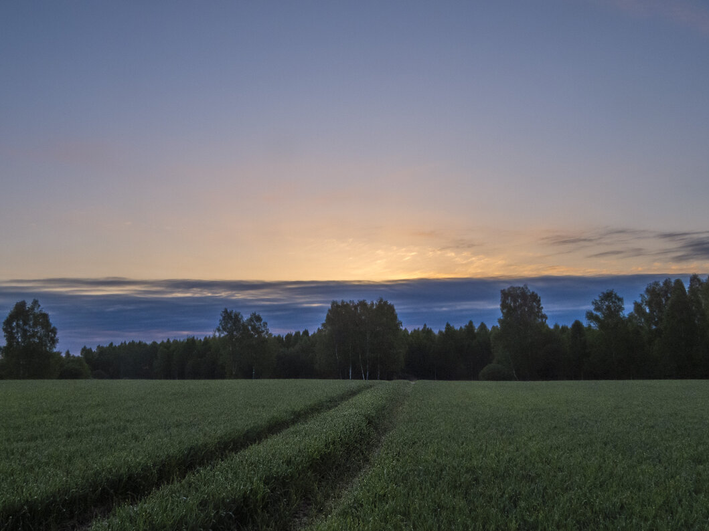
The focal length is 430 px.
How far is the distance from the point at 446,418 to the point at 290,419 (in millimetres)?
7284

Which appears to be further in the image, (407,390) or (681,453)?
(407,390)

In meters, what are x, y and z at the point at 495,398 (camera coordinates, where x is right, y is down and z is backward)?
(10.37, 9.90, -32.41)

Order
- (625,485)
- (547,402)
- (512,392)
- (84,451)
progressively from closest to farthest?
(625,485)
(84,451)
(547,402)
(512,392)

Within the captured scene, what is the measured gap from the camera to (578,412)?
2291 cm

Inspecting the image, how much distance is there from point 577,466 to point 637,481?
1.39 m

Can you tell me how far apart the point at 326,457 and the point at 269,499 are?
347 centimetres

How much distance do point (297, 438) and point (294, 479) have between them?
13.0ft

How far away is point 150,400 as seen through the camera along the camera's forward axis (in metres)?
26.7

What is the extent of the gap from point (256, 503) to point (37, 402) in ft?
72.3

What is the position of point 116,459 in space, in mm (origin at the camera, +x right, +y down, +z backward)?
(-5878, 4812, -10450)

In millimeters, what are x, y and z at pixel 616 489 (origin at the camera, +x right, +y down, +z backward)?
(5305, 4551, -9001)

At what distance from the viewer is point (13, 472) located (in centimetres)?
961

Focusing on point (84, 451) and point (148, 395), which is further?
point (148, 395)

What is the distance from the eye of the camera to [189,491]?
8.63 metres

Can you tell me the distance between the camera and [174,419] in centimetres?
1833

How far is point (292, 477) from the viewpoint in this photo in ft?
33.9

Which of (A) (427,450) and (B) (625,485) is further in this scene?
(A) (427,450)

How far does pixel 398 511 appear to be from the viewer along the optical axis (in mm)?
7862

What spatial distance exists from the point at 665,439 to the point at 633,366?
261ft

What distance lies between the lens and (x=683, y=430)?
1652 centimetres

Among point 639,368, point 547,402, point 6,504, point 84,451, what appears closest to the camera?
point 6,504

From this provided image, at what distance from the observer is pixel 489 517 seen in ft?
24.5
